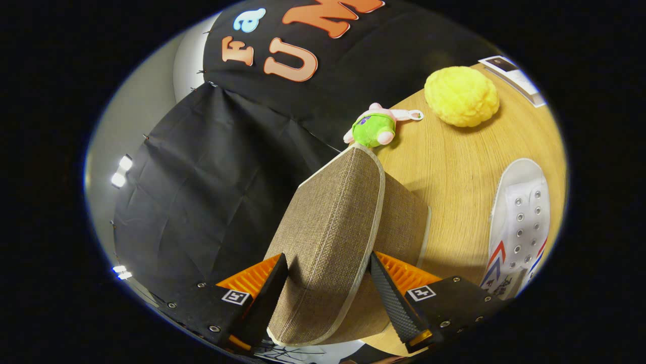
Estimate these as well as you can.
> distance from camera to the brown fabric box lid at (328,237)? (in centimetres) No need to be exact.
~12 cm
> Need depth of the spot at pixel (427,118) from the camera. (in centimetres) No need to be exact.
~34 cm
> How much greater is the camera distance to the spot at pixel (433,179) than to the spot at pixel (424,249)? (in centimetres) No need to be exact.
~6 cm
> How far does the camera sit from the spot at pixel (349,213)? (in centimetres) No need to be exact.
~13 cm
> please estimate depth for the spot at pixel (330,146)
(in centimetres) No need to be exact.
~117 cm
